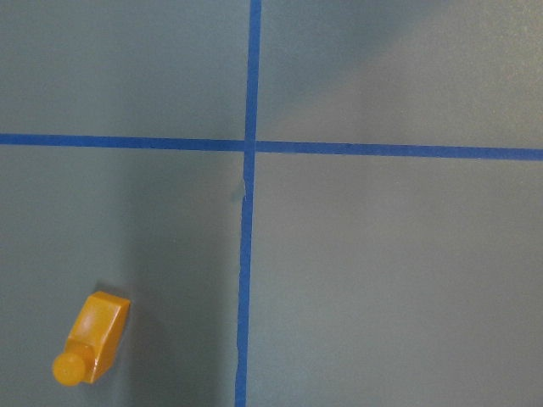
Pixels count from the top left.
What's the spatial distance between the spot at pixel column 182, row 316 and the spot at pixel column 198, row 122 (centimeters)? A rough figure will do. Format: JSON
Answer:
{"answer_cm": 17}
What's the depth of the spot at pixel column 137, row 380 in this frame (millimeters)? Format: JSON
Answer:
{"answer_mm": 354}
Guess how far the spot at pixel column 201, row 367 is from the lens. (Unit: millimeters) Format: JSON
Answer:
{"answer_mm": 352}
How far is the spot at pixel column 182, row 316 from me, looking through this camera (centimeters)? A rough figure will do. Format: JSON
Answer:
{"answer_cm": 35}
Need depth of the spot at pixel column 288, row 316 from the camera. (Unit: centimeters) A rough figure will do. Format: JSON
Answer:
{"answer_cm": 35}
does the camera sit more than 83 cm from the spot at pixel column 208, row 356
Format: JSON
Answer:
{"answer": false}
